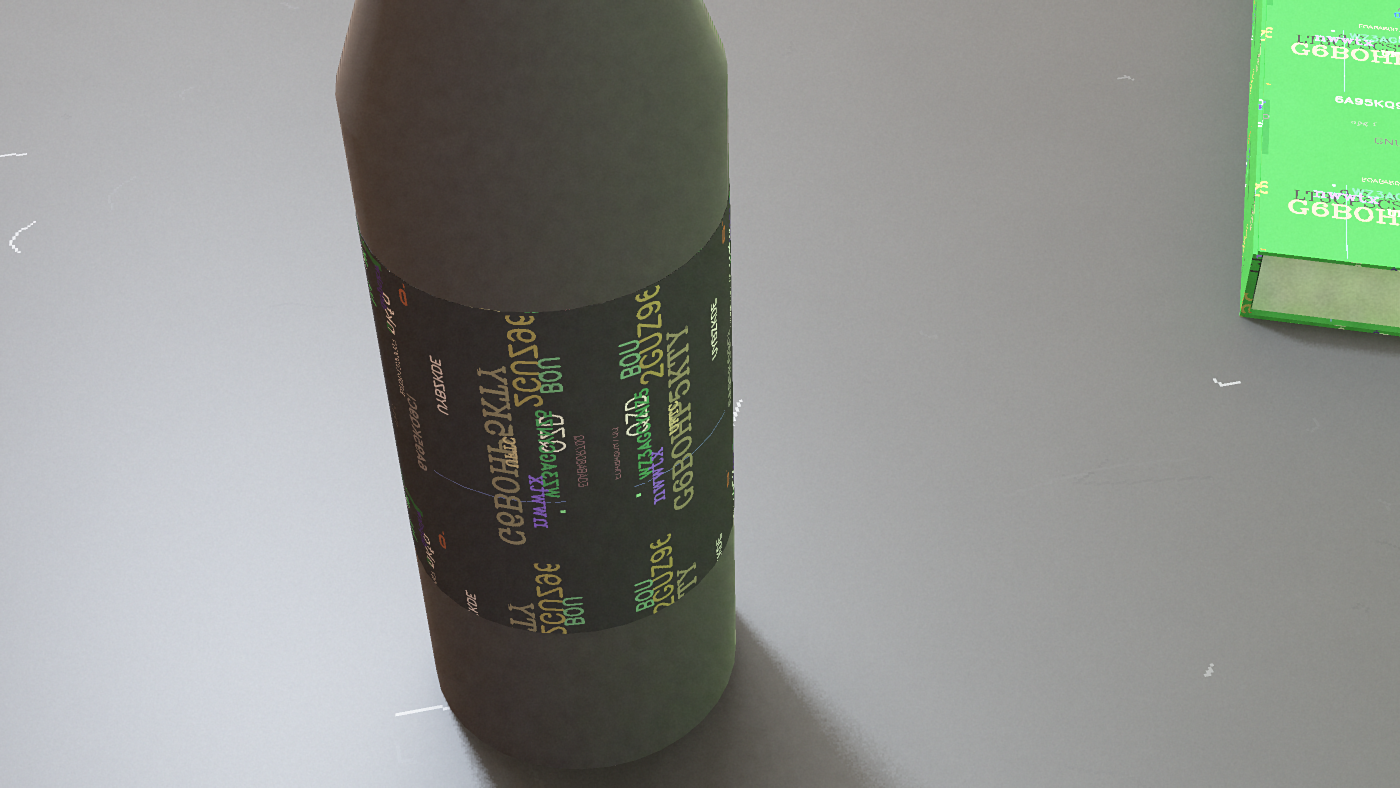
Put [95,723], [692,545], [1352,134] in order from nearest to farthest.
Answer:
1. [692,545]
2. [95,723]
3. [1352,134]

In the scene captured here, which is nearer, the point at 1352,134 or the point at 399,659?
the point at 399,659

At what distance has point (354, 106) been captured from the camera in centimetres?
29.9

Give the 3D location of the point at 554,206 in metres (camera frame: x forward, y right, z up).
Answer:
(0.292, -0.021, 0.027)

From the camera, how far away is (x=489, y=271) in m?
0.300

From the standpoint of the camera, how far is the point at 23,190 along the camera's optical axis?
0.518 metres

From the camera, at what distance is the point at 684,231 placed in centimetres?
30.8

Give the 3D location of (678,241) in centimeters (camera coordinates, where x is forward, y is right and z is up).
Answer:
(30.8, -0.3, 2.3)

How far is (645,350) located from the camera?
317mm

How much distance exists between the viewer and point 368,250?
318 mm

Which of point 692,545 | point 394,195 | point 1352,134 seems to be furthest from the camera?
point 1352,134

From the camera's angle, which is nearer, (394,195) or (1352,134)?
(394,195)

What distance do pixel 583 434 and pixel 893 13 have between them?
27.9 cm

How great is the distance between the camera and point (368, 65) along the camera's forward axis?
294mm

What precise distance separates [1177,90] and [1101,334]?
10.2 cm

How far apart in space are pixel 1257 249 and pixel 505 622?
0.673ft

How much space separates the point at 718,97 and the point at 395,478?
0.166m

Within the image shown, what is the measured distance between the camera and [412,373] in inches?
12.84

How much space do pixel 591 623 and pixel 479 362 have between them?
6.3 centimetres

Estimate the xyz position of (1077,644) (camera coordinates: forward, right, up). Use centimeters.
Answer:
(40.4, 7.5, -5.0)

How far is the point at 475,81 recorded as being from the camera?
0.284 metres

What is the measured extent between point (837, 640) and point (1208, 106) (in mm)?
208
